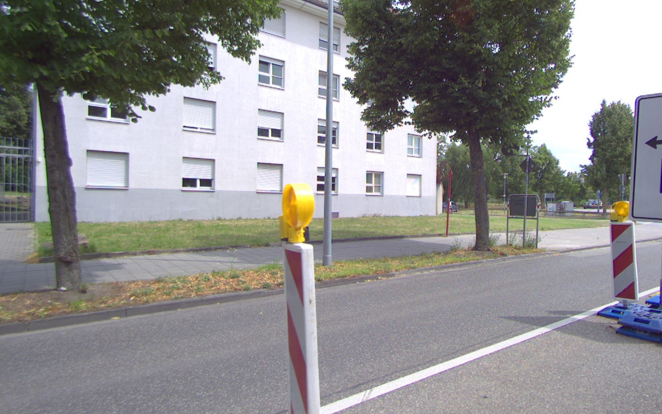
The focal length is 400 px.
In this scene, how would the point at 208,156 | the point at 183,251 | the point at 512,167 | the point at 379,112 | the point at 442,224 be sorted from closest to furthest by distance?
the point at 183,251, the point at 379,112, the point at 442,224, the point at 208,156, the point at 512,167

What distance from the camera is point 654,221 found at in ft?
17.2

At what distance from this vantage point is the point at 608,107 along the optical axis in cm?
3999

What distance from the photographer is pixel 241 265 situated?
8093mm

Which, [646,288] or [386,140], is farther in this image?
[386,140]

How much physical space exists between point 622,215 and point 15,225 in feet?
55.9

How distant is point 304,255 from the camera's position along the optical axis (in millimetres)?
9713

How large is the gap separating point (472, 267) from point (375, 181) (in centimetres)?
1729

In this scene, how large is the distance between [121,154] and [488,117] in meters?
14.9

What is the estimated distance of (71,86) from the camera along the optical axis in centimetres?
572

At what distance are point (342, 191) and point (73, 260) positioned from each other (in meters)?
19.1

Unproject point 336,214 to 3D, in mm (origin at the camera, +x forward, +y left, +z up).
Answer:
(23182, -350, -399)

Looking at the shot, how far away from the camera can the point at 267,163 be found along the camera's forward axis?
21.4 meters

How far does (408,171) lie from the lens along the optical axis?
91.6 feet

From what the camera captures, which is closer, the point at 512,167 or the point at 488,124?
the point at 488,124

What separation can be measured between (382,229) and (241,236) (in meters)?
5.57

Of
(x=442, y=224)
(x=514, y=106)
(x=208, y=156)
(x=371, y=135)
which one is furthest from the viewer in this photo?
(x=371, y=135)

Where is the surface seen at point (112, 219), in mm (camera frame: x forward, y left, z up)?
(17045, 9163, -475)

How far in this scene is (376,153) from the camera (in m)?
25.8

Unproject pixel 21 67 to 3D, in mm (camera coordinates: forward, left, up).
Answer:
(5329, 4058, 1769)

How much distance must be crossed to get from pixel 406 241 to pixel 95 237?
9.08 m

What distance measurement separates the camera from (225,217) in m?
18.6

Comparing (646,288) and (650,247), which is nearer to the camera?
(646,288)
